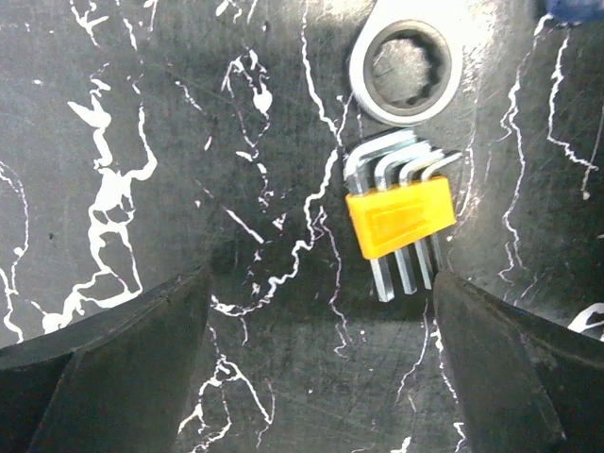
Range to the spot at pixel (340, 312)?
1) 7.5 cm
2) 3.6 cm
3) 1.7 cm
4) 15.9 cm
4) 15.9 cm
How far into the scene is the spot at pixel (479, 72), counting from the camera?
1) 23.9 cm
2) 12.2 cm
2) 12.2 cm
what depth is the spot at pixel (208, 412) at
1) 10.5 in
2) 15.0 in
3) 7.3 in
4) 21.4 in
3) 7.3 in
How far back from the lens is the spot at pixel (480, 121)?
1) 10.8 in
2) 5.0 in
2) 5.0 in
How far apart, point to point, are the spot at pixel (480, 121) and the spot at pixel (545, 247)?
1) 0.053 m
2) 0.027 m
1) 0.053 m
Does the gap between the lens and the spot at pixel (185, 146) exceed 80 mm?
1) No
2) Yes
2) Yes
